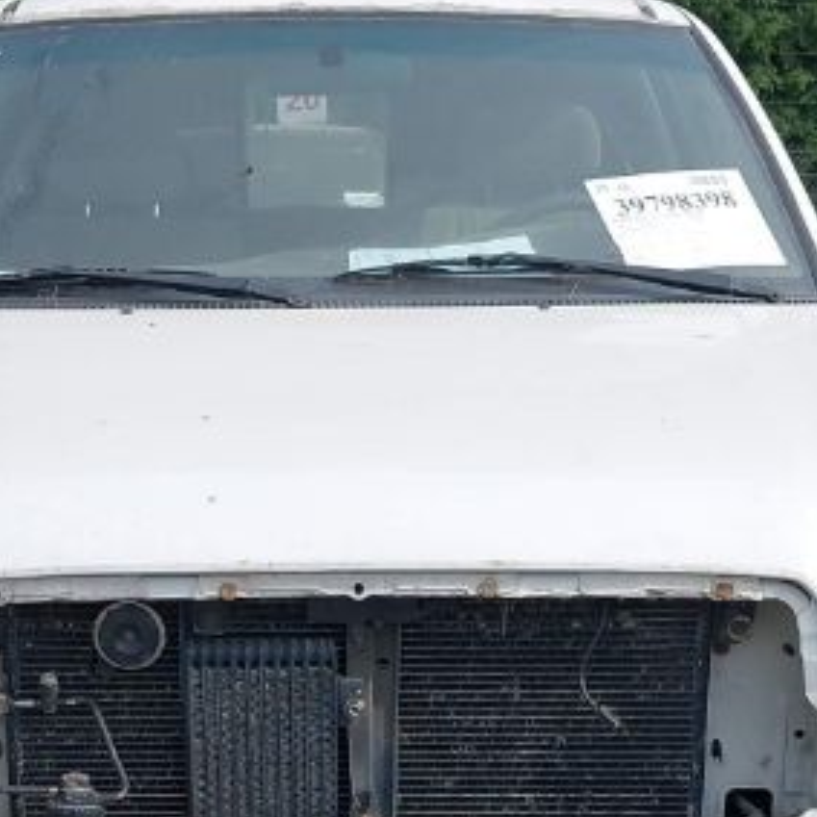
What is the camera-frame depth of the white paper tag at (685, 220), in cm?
359.2
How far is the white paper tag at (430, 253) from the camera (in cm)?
353.3
